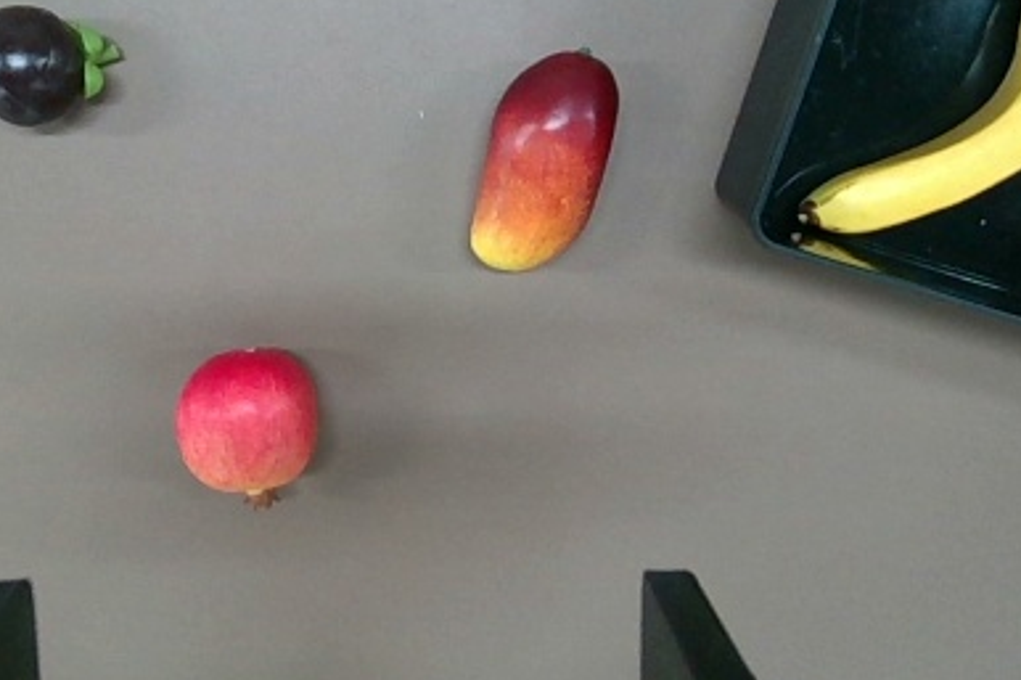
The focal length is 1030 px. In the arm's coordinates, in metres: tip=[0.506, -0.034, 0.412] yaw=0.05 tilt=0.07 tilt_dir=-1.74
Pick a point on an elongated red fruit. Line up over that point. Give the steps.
Elongated red fruit: at (551, 125)
Spot straight below the gripper: (403, 202)
Gap right in the image ≈ 0.077 m
Gap up in the image ≈ 0.046 m
Image right, in the arm's axes = (cos(yaw), sin(yaw)) = (cos(0.05), sin(0.05)) = (0.999, 0.050)
Image up, in the arm's axes = (-sin(yaw), cos(yaw)) = (-0.050, 0.999)
Move = gap right * image right + gap up * image up = 0.077 * (0.999, 0.050) + 0.046 * (-0.050, 0.999) = (0.075, 0.050) m
Goal = tip + move = (0.506, -0.034) + (0.075, 0.050) = (0.581, 0.016) m
Distance to move = sqrt(0.075^2 + 0.050^2) = 0.090 m
Lined up already (within 0.02 m)? 0.090 >= 0.02, so no
